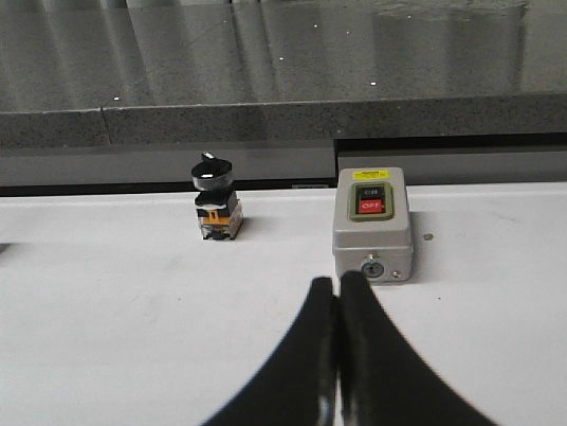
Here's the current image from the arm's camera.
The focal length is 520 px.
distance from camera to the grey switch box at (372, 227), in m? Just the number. 0.377
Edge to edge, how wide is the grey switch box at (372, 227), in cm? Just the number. 5.6
